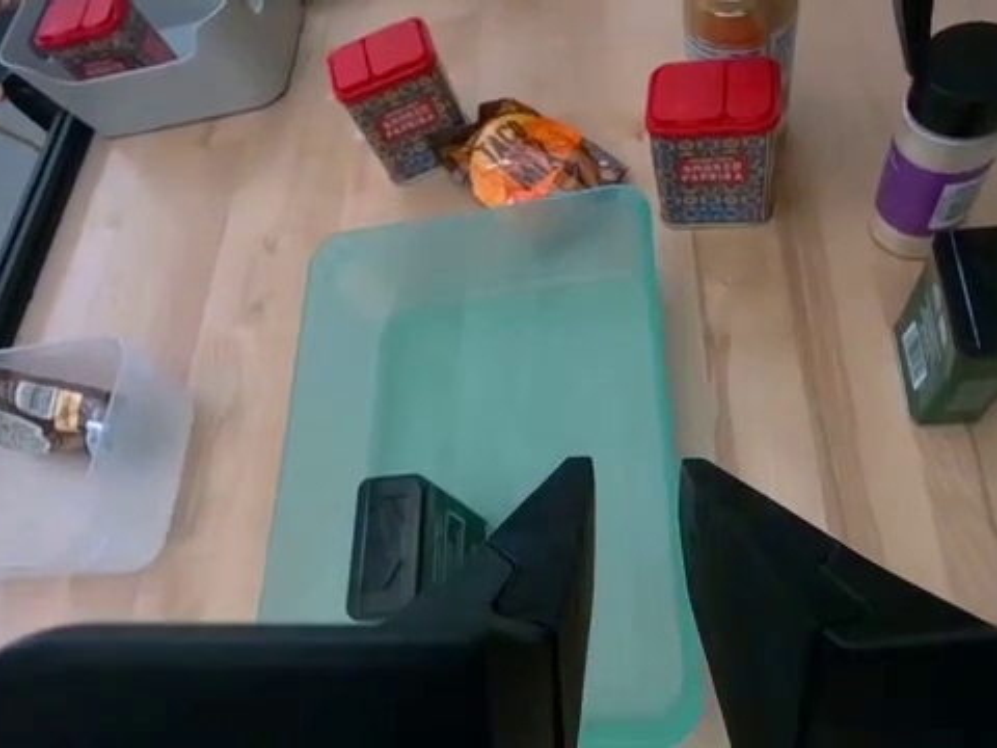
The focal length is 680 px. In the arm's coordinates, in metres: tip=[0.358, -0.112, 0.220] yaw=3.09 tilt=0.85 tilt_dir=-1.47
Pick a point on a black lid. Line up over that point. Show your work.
Black lid: pixel (983, 61)
Spot straight below the gripper: (679, 651)
Error right in the image: about 0.144 m
Error up in the image: about 0.207 m
Image right, in the arm's axes = (cos(yaw), sin(yaw)) = (cos(3.09), sin(3.09)) = (-0.999, 0.052)
Image up, in the arm's axes = (-sin(yaw), cos(yaw)) = (-0.052, -0.999)
Move = error right * image right + error up * image up = 0.144 * (-0.999, 0.052) + 0.207 * (-0.052, -0.999) = (-0.155, -0.199) m
Target = tip + move = (0.358, -0.112) + (-0.155, -0.199) = (0.203, -0.311) m
Length of the move = sqrt((-0.155)^2 + (-0.199)^2) = 0.252 m
Lined up already (within 0.02 m)? 0.252 >= 0.02, so no
